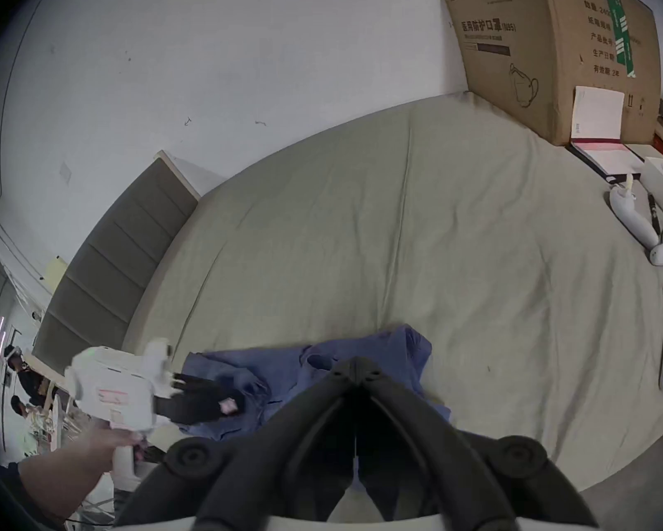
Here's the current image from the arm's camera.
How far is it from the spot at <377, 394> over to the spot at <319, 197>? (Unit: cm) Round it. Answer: Somewhere around 53 centimetres.
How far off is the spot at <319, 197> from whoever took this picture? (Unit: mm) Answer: 554 millimetres, roughly.
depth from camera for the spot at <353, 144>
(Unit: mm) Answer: Roughly 686 millimetres from the viewpoint.
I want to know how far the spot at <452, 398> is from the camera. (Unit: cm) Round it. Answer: Approximately 20 centimetres.
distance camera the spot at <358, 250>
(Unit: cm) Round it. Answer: About 39 centimetres.
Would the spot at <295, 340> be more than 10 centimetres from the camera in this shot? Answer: yep
